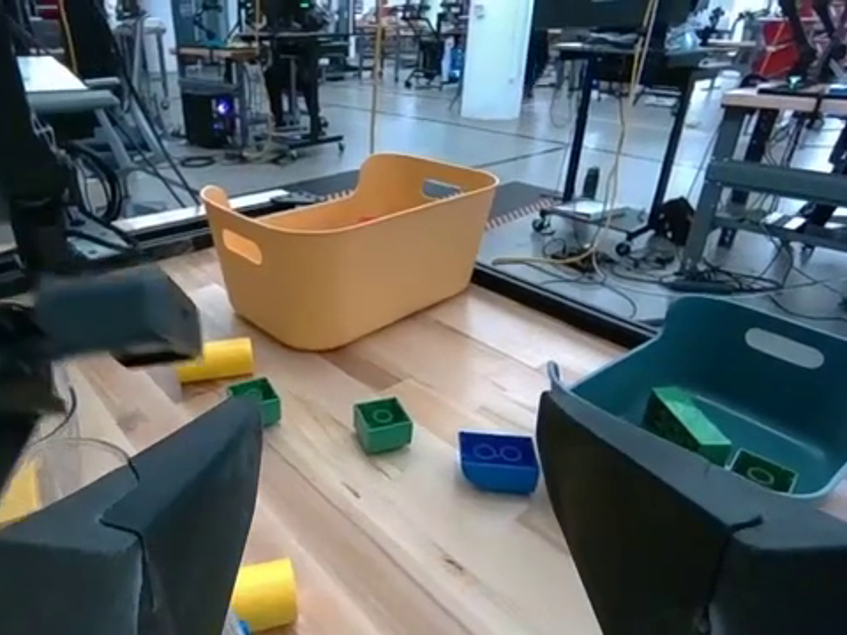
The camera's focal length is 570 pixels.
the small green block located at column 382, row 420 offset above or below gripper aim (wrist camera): down: 0.144 meters
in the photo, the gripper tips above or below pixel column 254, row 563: above
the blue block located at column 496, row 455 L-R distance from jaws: right: 0.084 meters
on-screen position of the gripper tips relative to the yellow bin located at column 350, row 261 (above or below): below
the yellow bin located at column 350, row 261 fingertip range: 0.360 meters
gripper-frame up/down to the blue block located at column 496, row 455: down: 0.149 meters
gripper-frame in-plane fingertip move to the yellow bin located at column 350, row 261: left: 0.006 meters, down: 0.063 meters
